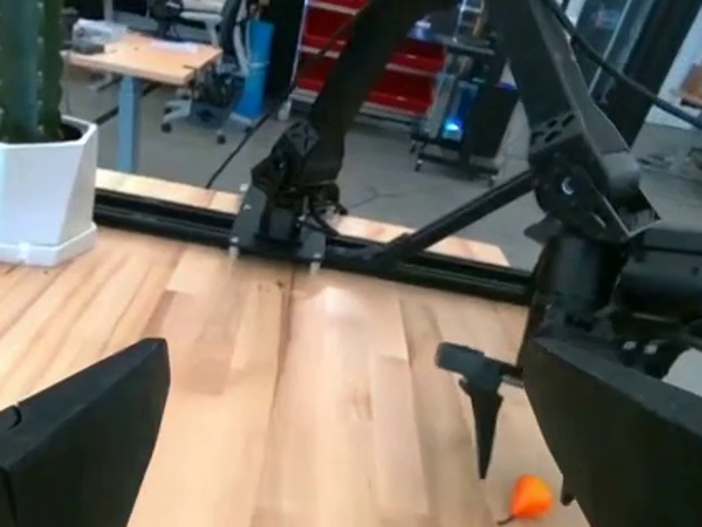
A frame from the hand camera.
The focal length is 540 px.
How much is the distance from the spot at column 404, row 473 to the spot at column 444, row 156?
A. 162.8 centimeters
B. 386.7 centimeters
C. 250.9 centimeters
B

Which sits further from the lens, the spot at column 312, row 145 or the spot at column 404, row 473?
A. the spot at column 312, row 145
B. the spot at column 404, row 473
A

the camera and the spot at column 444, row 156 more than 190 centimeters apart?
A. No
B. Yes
B

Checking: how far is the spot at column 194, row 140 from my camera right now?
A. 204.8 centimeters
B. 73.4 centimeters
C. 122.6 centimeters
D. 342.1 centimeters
D

